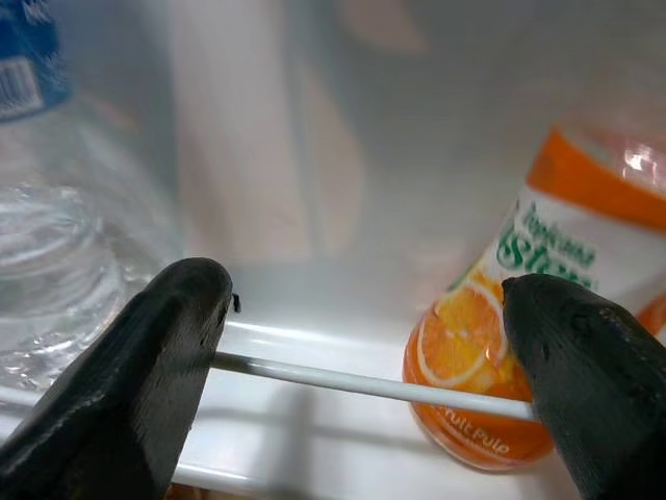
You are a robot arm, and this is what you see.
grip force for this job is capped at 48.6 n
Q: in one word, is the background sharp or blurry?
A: blurry
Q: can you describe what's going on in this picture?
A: two dark gripper fingers reach in from the bottom of the view toward a white shelf with a thin rail. on the right is a tilted drink with an orange and white label showing orange slices, and on the left is a clear plastic bottle with a blue label. the back wall is pale and out of focus.
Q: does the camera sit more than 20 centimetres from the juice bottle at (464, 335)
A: nope
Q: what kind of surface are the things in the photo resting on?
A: they're on a smooth white shelf with a thin pale rail running along it.
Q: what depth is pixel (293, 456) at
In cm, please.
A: 15.2 centimetres
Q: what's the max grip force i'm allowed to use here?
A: 48.6 n
